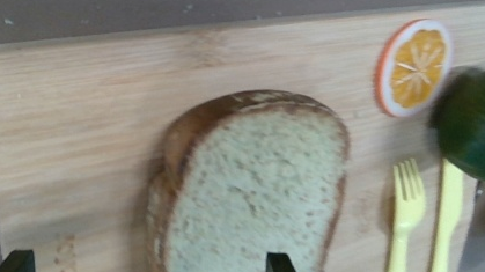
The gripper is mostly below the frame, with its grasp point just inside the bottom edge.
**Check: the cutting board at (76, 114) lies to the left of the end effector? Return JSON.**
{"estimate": true}

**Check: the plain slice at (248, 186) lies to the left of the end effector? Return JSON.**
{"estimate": false}

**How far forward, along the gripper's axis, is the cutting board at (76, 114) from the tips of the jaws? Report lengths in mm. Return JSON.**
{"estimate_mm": 31}

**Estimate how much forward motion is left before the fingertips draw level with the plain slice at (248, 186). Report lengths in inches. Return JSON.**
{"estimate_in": 2.2}

